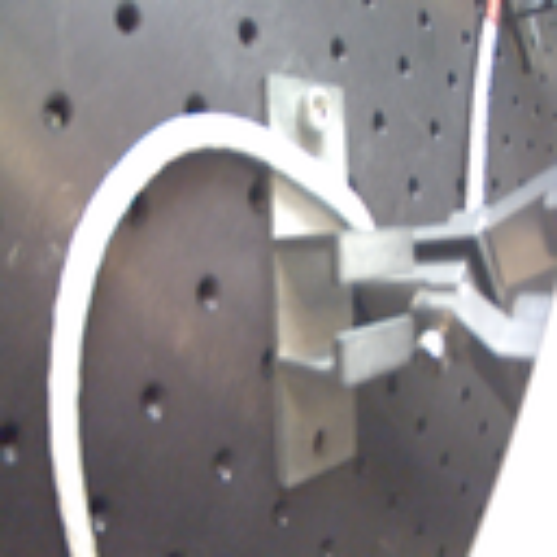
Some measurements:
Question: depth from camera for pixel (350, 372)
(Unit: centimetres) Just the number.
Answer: 10.4

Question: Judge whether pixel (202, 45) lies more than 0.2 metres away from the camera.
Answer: no

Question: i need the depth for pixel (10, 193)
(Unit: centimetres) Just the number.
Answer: 8.3

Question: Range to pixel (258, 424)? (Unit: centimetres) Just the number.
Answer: 12.2

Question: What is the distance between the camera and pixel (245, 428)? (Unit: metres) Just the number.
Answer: 0.120

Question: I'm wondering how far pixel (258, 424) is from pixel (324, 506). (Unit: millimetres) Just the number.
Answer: 35

